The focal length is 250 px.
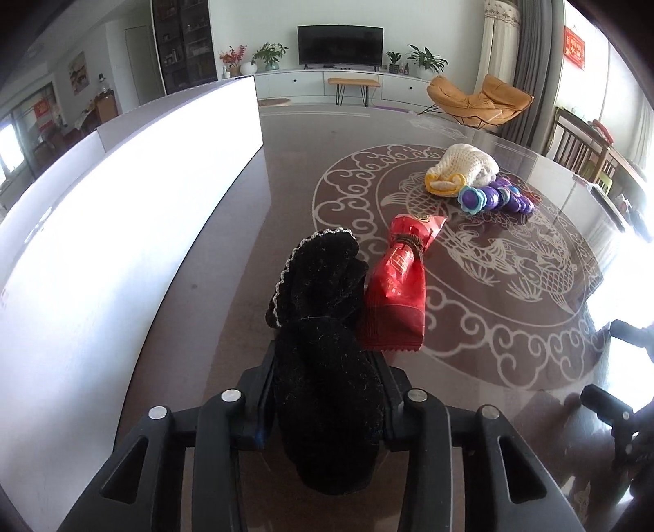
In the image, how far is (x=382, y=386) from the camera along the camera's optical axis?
0.080m

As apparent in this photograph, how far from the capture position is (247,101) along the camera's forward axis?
21.9 centimetres

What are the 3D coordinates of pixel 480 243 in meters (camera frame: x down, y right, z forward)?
(-0.034, 0.134, 0.177)

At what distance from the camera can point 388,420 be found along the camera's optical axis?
0.067 meters

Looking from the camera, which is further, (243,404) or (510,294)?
(510,294)

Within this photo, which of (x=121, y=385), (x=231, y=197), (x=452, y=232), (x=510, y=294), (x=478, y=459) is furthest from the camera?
(x=231, y=197)

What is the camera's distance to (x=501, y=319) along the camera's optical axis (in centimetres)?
13.6

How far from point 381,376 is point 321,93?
111.46 inches

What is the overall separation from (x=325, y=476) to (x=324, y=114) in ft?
1.575

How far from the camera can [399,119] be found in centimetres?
37.2

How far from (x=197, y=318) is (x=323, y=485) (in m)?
0.119

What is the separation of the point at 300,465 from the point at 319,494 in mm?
41

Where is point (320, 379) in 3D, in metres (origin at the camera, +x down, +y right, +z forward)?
(0.029, 0.000, 0.074)

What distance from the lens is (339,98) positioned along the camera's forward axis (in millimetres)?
2063

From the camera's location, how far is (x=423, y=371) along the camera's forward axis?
0.396 ft

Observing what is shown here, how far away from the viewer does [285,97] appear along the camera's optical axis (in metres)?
2.153

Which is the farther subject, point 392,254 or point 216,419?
point 392,254

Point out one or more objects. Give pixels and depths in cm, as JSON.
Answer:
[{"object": "black sock", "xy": [323, 327], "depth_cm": 8.1}, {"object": "red packet", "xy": [395, 295], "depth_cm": 11.3}]
